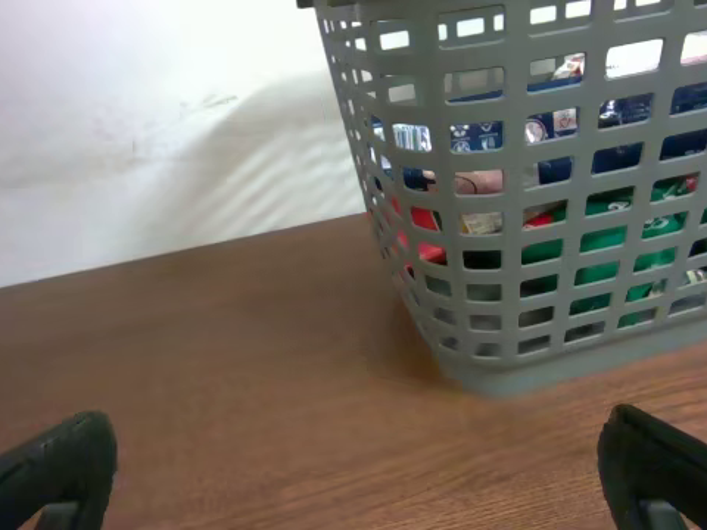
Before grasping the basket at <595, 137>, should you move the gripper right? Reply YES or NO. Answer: YES.
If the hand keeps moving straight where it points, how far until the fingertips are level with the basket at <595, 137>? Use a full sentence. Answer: Counting only the direction the gripper points, the basket at <595, 137> is ahead of the jaw tips by 0.152 meters.
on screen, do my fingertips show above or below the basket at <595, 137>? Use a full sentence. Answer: In the photo, the fingertips are below the basket at <595, 137>.
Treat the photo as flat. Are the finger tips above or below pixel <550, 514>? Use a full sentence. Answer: In the photo, the finger tips are above pixel <550, 514>.
